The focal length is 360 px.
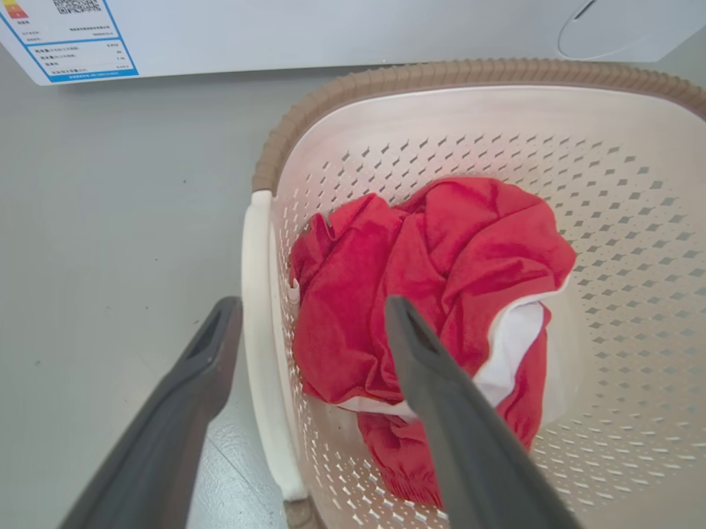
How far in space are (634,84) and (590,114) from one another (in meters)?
0.03

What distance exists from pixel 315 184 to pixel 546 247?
5.71 inches

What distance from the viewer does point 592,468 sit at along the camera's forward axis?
9.32 inches

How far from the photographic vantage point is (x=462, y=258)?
22.9 centimetres

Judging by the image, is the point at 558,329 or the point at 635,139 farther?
the point at 558,329

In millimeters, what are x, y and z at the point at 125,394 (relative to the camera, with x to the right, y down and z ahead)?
(-166, 95, 246)

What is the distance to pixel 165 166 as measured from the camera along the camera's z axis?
28.4 cm

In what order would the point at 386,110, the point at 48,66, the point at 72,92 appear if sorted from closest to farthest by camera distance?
the point at 386,110 < the point at 48,66 < the point at 72,92

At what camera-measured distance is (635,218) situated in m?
0.27

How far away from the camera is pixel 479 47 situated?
0.29 m

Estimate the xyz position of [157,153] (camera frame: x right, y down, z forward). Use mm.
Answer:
(-165, -94, 284)

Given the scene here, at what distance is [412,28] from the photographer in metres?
0.26

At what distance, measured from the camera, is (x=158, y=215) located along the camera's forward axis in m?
0.28

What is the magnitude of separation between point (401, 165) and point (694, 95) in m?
0.16

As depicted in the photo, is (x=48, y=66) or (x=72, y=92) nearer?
(x=48, y=66)

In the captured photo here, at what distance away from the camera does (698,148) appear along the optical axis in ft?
0.73

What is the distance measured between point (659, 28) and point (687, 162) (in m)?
0.17

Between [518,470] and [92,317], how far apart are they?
29.5 centimetres

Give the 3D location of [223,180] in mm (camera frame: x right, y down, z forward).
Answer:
(-109, -71, 291)

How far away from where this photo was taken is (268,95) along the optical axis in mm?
310

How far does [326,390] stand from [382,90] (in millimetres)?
183

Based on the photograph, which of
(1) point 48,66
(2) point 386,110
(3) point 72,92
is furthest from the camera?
(3) point 72,92

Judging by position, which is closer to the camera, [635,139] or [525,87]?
[525,87]
